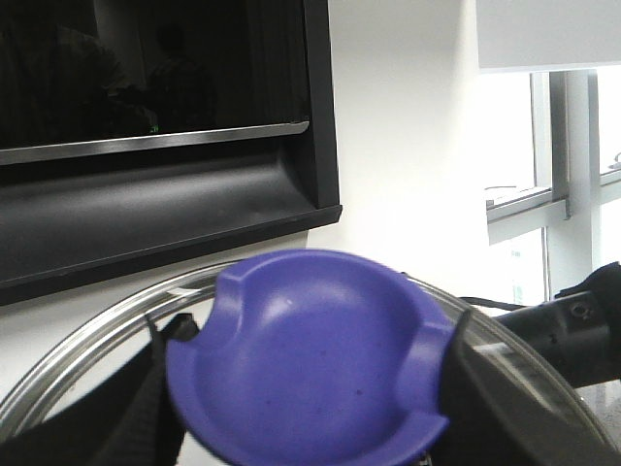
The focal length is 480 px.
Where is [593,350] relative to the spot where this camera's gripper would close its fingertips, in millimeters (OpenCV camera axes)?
(165, 47, 165)

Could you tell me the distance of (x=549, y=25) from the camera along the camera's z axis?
100.3 centimetres

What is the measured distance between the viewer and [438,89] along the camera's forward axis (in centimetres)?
78.8

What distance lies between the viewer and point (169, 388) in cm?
9.1

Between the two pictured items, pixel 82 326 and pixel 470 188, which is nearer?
pixel 82 326

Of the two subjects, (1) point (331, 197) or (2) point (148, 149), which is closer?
(2) point (148, 149)

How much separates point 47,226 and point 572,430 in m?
0.462

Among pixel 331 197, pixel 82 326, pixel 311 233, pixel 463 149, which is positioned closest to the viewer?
pixel 82 326

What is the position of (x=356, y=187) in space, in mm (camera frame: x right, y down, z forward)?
(67, -38, 700)

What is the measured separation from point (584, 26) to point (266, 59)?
32.19 inches

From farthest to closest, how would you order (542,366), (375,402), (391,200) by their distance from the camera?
(391,200), (542,366), (375,402)

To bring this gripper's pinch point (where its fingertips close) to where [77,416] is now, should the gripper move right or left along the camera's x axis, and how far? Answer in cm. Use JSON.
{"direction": "left", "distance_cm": 3.5}

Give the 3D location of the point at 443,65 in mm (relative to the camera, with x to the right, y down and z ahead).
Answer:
(218, -244, 791)

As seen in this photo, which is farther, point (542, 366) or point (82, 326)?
point (542, 366)

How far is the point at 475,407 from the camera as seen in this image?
9.4cm

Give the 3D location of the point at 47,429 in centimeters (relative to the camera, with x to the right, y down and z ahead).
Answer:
(-3.6, 3.0, 6.6)

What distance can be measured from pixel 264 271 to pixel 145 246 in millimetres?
388

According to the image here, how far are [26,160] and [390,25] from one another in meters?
0.524

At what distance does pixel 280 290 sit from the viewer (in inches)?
4.71

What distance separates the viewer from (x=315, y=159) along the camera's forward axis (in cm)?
57.0

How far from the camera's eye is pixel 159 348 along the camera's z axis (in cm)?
10.1

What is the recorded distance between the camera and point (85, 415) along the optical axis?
7.4cm

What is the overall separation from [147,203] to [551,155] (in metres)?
1.575

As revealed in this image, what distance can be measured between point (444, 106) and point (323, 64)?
0.320 meters

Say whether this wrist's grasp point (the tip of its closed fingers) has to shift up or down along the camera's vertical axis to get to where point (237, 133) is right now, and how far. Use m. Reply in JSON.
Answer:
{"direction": "up", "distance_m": 0.120}

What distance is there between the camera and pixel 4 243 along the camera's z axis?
1.371 ft

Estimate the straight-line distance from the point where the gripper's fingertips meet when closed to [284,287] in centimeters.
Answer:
1.6
